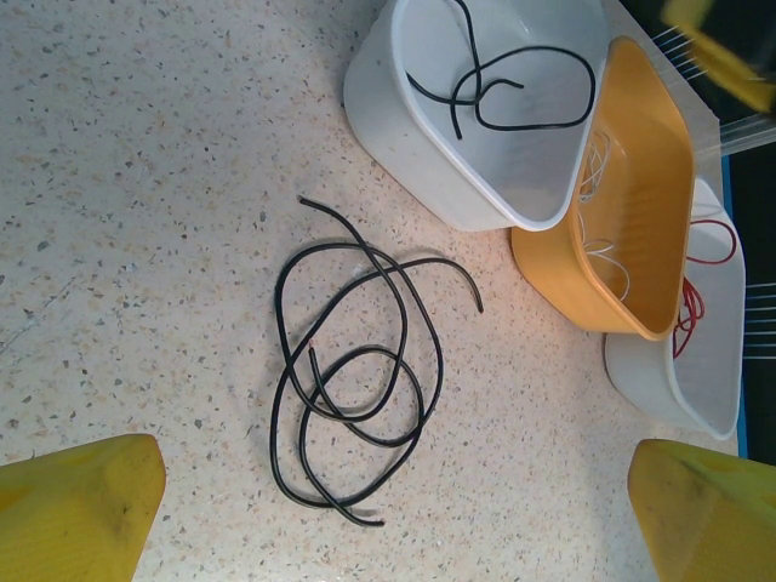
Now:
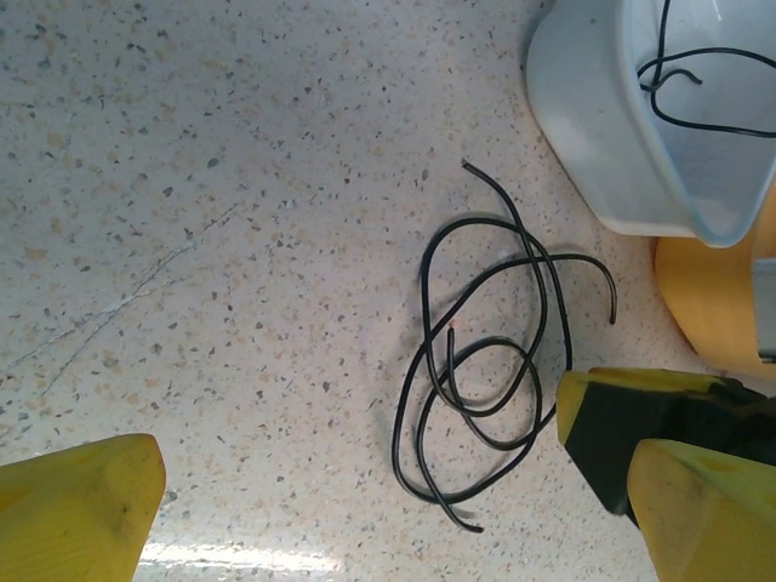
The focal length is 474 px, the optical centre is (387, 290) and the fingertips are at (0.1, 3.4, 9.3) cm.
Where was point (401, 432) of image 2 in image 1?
[279, 451]
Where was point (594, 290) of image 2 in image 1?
[458, 286]
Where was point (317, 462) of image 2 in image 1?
[202, 494]
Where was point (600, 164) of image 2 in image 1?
[423, 178]
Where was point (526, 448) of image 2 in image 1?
[415, 439]
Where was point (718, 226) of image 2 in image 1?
[542, 211]
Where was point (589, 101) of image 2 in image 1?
[395, 127]
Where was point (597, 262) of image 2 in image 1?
[449, 262]
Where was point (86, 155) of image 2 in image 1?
out of view
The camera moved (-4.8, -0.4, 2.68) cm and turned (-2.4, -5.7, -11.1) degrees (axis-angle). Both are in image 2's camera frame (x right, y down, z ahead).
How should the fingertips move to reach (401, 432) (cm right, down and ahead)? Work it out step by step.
In image 1: (279, 451)
Lens distortion: small
With the camera's turn undone = (279, 451) rotated by (2.4, 5.7, 11.1) degrees = (302, 408)
Parallax in x = 302 - 401 = -99 px
Pixels from centre = 302 - 387 = -85 px
Depth = (focal length * move right - pixels from centre * move ahead) / parallax = (474 * (-4.8) - (-85) * 2.68) / (-99) = (-2275.2 - (-227.8)) / (-99) = -2047.4 / (-99) = 20.7 cm
Right of the camera = (x - centre x) * depth / focal length = (401 - 387) * 20.7 / 474 = 0.6 cm
Down from the camera = (y - centre y) * depth / focal length = (432 - 290) * 20.7 / 474 = 6.2 cm
Offset = (right, down, depth) - fingertips = (0.6, 6.2, 20.7) - (0.1, 3.4, 9.3) = (0.5, 2.8, 11.4) cm
Between the fingers? no
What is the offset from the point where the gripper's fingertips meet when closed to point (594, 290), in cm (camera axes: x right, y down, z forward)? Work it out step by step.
In image 1: (458, 286)
Lens distortion: small
With the camera's turn undone = (458, 286) rotated by (2.4, 5.7, 11.1) degrees = (508, 285)
Parallax in x = 508 - 594 = -86 px
Pixels from centre = 508 - 387 = 121 px
Depth = (focal length * move right - pixels from centre * move ahead) / parallax = (474 * (-4.8) - 121 * 2.68) / (-86) = (-2275.2 - 324.28) / (-86) = -2599.48 / (-86) = 30.2 cm
Right of the camera = (x - centre x) * depth / focal length = (594 - 387) * 30.2 / 474 = 13.2 cm
Down from the camera = (y - centre y) * depth / focal length = (290 - 290) * 30.2 / 474 = 0.0 cm
Offset = (right, down, depth) - fingertips = (13.2, 0.0, 30.2) - (0.1, 3.4, 9.3) = (13.1, -3.4, 20.9) cm
Between the fingers? no
